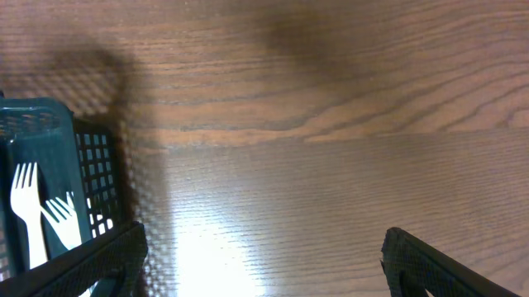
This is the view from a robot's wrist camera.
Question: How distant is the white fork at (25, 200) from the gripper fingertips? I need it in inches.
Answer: It measures 11 inches.

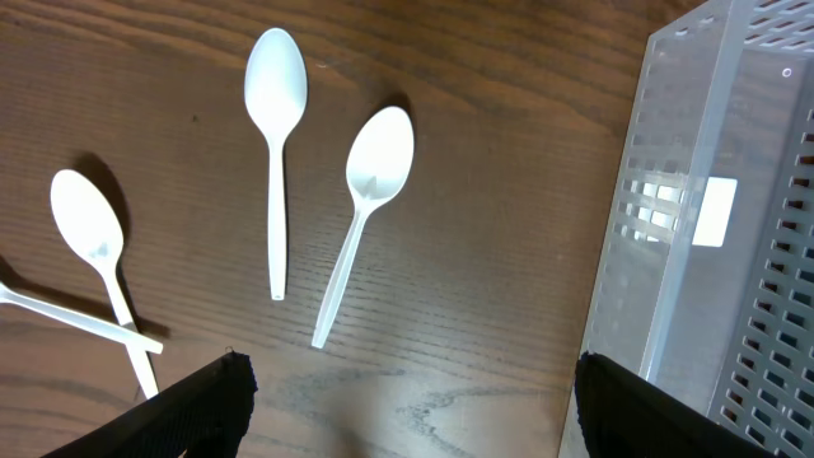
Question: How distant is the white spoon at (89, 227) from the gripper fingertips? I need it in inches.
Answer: It measures 10 inches.

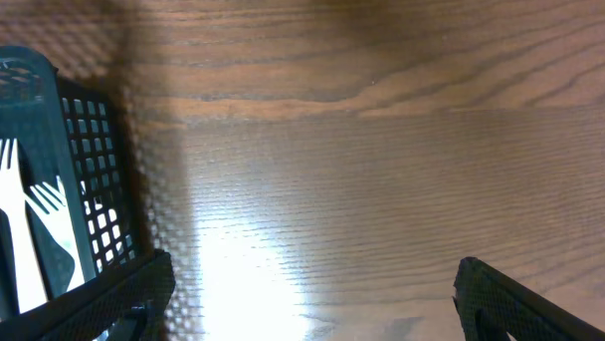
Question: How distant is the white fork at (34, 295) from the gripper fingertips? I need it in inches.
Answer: It measures 11 inches.

